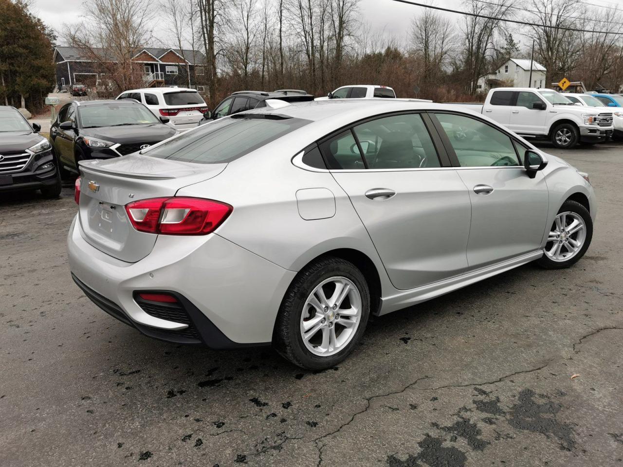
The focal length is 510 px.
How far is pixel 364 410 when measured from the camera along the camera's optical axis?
9.02 feet

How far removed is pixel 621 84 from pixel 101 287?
68638 mm

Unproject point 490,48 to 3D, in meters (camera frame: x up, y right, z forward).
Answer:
(20.18, 19.60, 56.22)

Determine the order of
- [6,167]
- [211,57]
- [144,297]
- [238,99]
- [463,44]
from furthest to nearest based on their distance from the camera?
[463,44], [211,57], [238,99], [6,167], [144,297]

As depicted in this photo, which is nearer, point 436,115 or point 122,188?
point 122,188

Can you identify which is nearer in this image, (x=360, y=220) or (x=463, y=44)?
(x=360, y=220)

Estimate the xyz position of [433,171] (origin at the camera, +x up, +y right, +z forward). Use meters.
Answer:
(0.43, 0.85, 3.58)

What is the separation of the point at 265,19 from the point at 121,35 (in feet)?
39.5

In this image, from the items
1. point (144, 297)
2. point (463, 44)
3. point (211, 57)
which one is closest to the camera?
point (144, 297)

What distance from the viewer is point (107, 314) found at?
13.3ft

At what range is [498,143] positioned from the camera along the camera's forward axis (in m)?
4.22

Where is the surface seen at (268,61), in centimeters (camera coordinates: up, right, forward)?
(1351, -338, 4041)

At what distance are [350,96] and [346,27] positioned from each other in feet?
72.0

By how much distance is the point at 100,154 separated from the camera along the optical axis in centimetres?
893

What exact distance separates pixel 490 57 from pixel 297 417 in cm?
6084

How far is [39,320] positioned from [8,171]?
523 cm

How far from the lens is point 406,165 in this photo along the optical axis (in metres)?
3.50

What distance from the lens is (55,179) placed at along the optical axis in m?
8.84

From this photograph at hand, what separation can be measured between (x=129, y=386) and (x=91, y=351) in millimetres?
619

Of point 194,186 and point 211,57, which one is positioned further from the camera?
point 211,57

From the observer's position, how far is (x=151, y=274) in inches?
102

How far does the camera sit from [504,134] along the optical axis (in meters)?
4.28

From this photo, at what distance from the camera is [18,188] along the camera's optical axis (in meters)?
8.33
